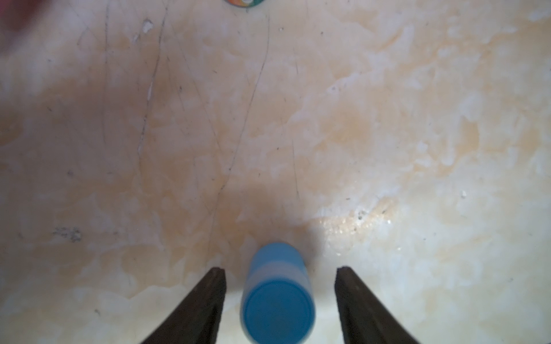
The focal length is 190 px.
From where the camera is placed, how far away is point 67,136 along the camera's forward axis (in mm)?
107

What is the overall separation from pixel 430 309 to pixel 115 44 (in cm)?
23.4

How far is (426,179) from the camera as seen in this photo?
0.376 ft

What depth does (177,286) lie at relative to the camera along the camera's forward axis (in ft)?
0.377

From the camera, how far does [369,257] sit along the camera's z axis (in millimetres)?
117

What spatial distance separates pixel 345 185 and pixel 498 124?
0.315 feet

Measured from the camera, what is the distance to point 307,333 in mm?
83

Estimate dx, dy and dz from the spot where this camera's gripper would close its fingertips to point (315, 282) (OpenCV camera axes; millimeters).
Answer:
(22, 13, 22)

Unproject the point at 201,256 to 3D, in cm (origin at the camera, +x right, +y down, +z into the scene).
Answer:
(-4.5, 4.8, 11.4)

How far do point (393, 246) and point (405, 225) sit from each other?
0.046 feet

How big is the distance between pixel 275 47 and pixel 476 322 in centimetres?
20.0

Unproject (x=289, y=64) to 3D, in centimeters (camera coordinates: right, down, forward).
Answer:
(0.6, -5.5, 10.8)

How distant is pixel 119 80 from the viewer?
10.6 centimetres

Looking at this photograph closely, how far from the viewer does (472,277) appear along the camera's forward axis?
0.393ft

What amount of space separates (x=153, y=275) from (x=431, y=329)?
0.174 metres

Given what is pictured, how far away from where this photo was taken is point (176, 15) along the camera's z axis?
0.104 meters

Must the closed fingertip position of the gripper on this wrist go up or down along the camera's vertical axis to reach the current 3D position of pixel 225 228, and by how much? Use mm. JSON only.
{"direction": "up", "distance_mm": 19}

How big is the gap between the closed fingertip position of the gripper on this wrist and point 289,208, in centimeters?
3.5

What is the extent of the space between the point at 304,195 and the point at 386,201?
49 mm

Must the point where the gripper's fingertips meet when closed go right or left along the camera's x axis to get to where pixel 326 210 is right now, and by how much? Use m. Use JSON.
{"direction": "right", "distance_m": 0.028}

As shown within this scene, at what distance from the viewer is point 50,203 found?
0.109 metres

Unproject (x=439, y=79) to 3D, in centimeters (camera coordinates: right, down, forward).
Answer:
(9.2, -4.8, 11.1)
